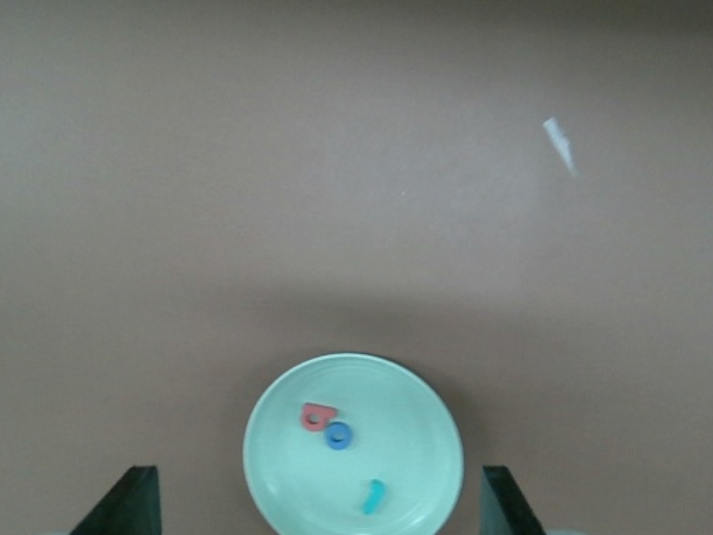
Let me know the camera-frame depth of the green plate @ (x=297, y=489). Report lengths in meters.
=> It's about 0.513 meters away.
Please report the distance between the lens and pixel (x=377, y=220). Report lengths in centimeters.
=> Its depth is about 49.6 centimeters.
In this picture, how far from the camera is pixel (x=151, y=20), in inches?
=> Roughly 20.0 inches.
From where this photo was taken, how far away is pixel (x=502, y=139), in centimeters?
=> Approximately 47.9 centimeters.
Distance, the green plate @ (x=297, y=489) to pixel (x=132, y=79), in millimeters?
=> Looks like 420 millimeters.
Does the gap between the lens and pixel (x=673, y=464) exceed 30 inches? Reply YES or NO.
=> NO.
